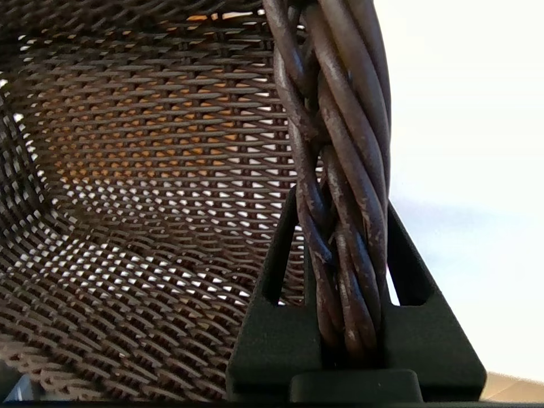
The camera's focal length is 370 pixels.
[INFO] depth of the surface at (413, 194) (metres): 0.422
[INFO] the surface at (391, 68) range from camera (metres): 0.422
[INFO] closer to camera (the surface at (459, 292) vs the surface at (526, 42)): surface at (526, 42)
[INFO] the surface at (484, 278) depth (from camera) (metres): 0.389
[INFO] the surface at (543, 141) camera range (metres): 0.349
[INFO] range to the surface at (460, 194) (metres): 0.395
